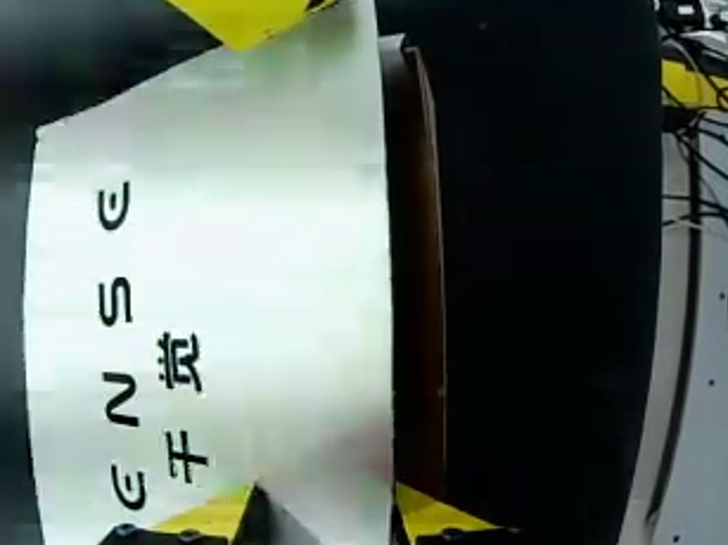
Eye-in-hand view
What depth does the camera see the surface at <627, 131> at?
About 0.140 meters.
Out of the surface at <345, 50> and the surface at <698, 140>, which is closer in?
The surface at <345, 50>.
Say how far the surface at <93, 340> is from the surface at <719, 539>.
About 0.988 meters.
